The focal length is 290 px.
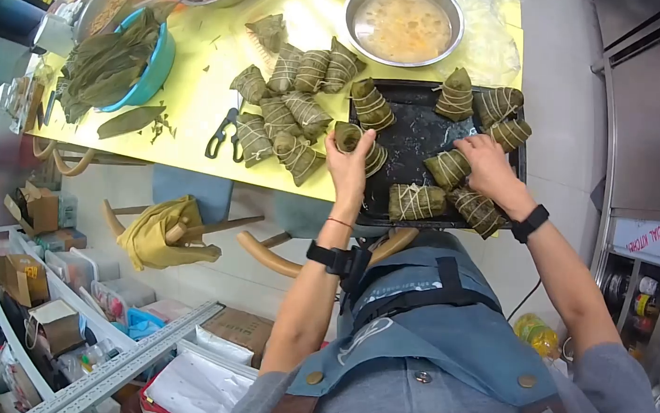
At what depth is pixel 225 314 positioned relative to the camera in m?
1.40

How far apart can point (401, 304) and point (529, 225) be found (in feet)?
0.66

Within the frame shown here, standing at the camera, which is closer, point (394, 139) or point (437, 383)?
point (437, 383)

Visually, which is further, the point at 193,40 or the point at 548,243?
the point at 193,40

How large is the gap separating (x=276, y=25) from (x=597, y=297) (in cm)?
73.0

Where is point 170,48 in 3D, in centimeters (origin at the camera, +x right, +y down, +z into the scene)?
(-42.8, -40.2, 58.7)

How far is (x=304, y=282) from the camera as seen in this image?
14.40 inches

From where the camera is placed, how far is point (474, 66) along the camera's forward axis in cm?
47.9

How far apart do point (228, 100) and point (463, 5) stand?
56.0cm

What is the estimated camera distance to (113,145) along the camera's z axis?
68.4cm

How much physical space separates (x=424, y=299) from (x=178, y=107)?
2.291ft

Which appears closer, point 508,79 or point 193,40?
point 508,79

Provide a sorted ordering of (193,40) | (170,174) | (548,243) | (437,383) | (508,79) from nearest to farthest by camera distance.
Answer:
(437,383) < (548,243) < (508,79) < (193,40) < (170,174)

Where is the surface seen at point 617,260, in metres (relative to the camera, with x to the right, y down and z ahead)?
(1.316, 0.256, 0.819)

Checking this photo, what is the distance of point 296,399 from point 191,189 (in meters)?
0.94

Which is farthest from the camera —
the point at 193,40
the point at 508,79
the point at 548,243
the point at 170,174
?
the point at 170,174

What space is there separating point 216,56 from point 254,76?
7.59 inches

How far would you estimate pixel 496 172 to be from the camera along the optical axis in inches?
14.22

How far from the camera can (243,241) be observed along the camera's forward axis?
68.3 centimetres

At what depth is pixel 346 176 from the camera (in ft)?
1.35

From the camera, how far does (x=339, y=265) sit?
0.39 metres

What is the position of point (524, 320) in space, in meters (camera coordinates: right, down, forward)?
(0.961, 0.581, 1.130)

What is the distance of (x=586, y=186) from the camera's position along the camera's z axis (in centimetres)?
109.8
